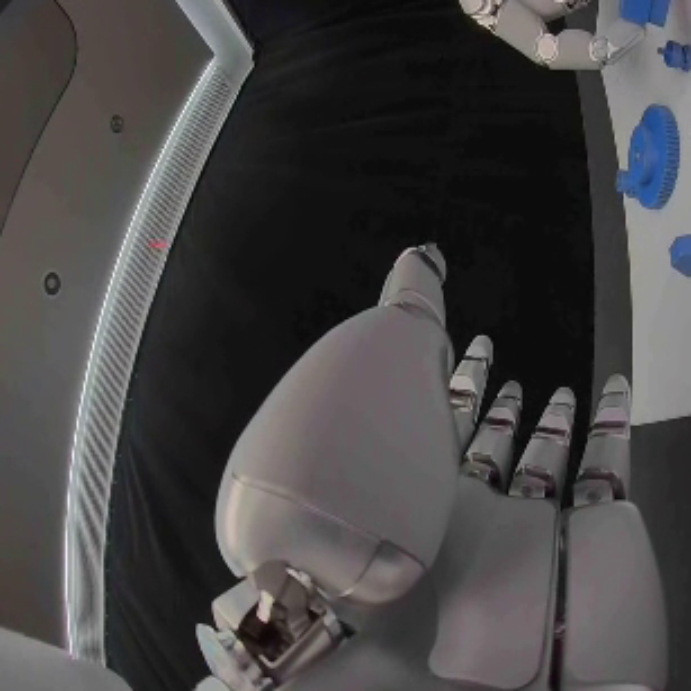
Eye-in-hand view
which one closer to camera, the gear @ <649, 156> or the surface at <397, 111>? Reply in plain English. -> The gear @ <649, 156>.
depth of the surface at <228, 318>
Reply in plain English. -> 91.4 cm.
Under 49 cm from the camera, the surface at <169, 494>? -> Nope.
What distance is there between the surface at <199, 241> and the gear @ <649, 156>? Reply in plain English. -> ~129.5 cm
Give the depth of the surface at <331, 115> relative to the camera. Reply in plain English. -> Roughly 93.3 cm.
What depth would a depth sensor at the camera report for the surface at <187, 496>? Reply in plain English. -> Around 84.4 cm.
